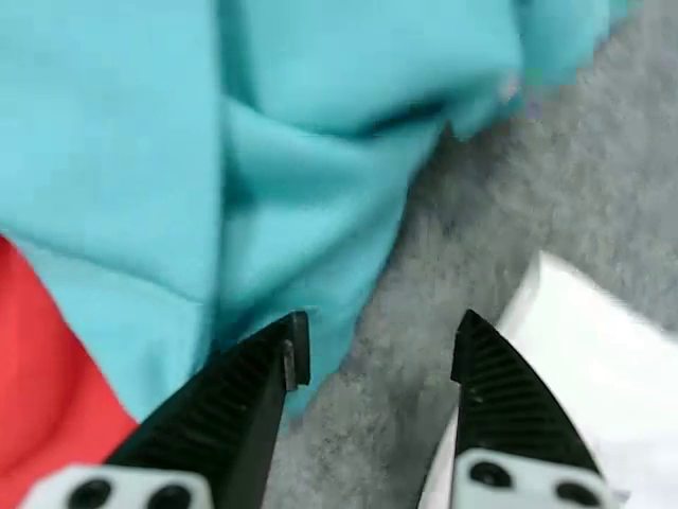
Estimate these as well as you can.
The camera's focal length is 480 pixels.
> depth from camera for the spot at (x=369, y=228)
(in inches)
around 4.8 inches
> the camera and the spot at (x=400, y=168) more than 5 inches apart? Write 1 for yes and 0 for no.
0
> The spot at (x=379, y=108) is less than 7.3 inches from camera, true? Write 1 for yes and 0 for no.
1
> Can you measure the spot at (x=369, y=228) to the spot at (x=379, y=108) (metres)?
around 0.035 metres
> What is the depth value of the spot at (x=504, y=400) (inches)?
around 3.7 inches
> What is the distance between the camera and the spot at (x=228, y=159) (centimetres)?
around 9.2 centimetres
